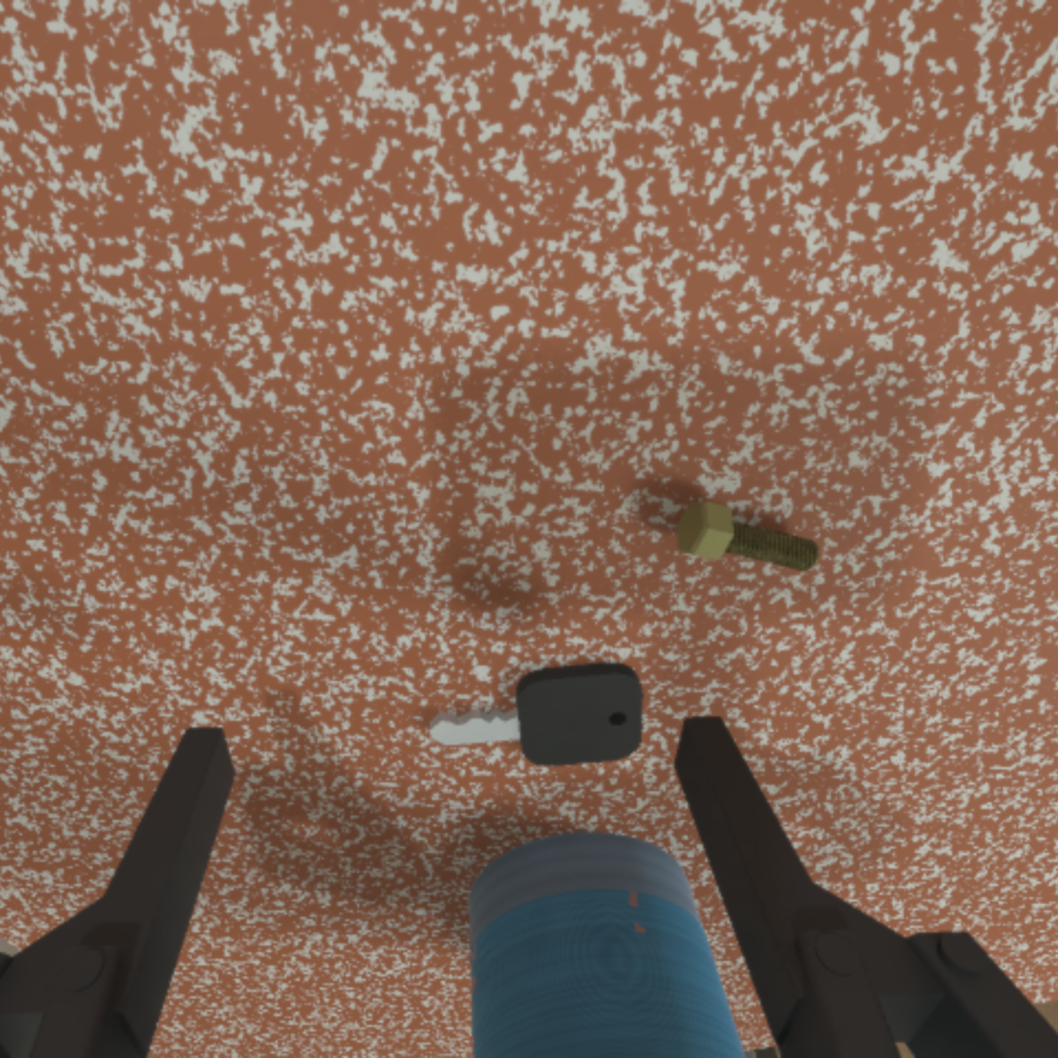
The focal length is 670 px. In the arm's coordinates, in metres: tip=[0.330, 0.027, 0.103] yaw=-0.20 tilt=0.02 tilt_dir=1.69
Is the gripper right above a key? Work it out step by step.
Key: pixel (560, 717)
Spot straight below the gripper: (452, 654)
Offset right in the image ≈ 0.023 m
Offset up in the image ≈ -0.015 m
Image right, in the arm's axes = (cos(yaw), sin(yaw)) = (cos(-0.20), sin(-0.20)) = (0.980, -0.199)
Image up, in the arm's axes = (-sin(yaw), cos(yaw)) = (0.199, 0.980)
Move = offset right × image right + offset up × image up = 0.023 × (0.980, -0.199) + (-0.015) × (0.199, 0.980) = (0.020, -0.019) m
New position = tip + move = (0.330, 0.027) + (0.020, -0.019) = (0.350, 0.008) m
Distance to move = √(0.020² + (-0.019)²) = 0.028 m
Lined up (within 0.02 m)? 0.028 ≥ 0.02, so no
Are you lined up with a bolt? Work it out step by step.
Bolt: pixel (721, 534)
Spot straight below the gripper: (452, 654)
Offset right in the image ≈ 0.046 m
Offset up in the image ≈ 0.034 m
Image right, in the arm's axes = (cos(yaw), sin(yaw)) = (cos(-0.20), sin(-0.20)) = (0.980, -0.199)
Image up, in the arm's axes = (-sin(yaw), cos(yaw)) = (0.199, 0.980)
Move = offset right × image right + offset up × image up = 0.046 × (0.980, -0.199) + 0.034 × (0.199, 0.980) = (0.052, 0.024) m
New position = tip + move = (0.330, 0.027) + (0.052, 0.024) = (0.382, 0.051) m
Distance to move = √(0.052² + 0.024²) = 0.057 m
Lined up (within 0.02 m)? 0.057 ≥ 0.02, so no
